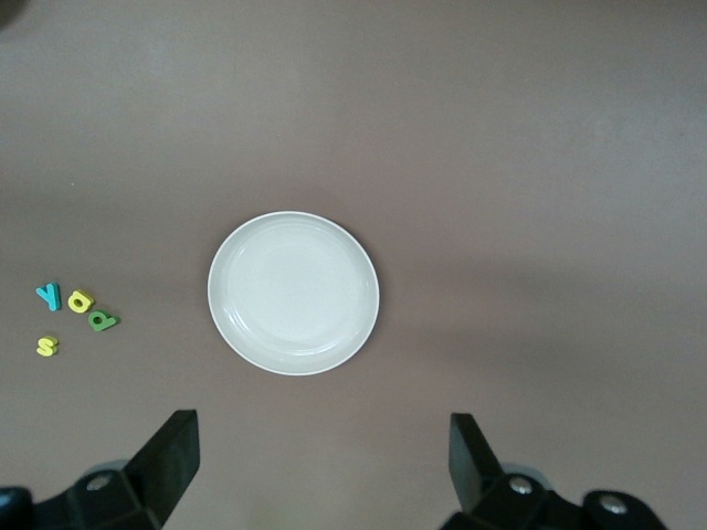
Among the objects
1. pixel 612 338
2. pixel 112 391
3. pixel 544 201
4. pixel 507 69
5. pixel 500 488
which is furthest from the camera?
pixel 112 391

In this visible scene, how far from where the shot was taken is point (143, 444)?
1.898 feet

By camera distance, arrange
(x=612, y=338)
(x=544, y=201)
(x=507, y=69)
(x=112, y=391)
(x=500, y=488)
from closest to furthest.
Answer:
(x=500, y=488) < (x=507, y=69) < (x=544, y=201) < (x=612, y=338) < (x=112, y=391)

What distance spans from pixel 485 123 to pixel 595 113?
0.388ft

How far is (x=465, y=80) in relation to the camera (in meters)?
0.453

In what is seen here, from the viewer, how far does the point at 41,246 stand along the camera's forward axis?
51.5cm

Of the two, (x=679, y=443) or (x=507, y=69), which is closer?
(x=507, y=69)

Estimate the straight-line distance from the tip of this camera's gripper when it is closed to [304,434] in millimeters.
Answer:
436

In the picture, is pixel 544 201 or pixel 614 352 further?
pixel 614 352

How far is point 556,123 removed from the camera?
46.0 cm

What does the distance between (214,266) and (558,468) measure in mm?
510

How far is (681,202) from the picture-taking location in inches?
18.72

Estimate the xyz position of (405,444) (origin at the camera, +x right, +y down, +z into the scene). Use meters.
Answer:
(0.065, 0.234, 0.561)

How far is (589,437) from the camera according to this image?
0.547 metres

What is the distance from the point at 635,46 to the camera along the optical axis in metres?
0.440

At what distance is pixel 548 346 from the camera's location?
0.521 m

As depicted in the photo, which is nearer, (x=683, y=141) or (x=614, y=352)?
(x=683, y=141)

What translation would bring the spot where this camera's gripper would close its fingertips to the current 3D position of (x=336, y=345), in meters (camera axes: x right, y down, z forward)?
(-0.013, 0.036, 0.357)

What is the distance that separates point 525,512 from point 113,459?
653 millimetres

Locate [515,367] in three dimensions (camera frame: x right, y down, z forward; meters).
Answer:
(0.197, 0.125, 0.529)

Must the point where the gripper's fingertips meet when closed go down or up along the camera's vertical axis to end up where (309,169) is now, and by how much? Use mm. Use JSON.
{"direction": "up", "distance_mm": 169}

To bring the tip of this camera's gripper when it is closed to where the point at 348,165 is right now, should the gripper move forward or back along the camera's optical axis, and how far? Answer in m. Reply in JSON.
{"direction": "forward", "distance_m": 0.315}

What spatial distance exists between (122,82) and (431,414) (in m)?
0.536

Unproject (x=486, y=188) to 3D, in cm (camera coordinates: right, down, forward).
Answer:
(14.6, -8.8, 47.9)

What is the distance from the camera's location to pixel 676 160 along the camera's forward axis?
465 mm

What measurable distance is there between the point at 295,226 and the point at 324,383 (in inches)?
8.07

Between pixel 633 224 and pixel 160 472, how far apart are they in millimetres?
530
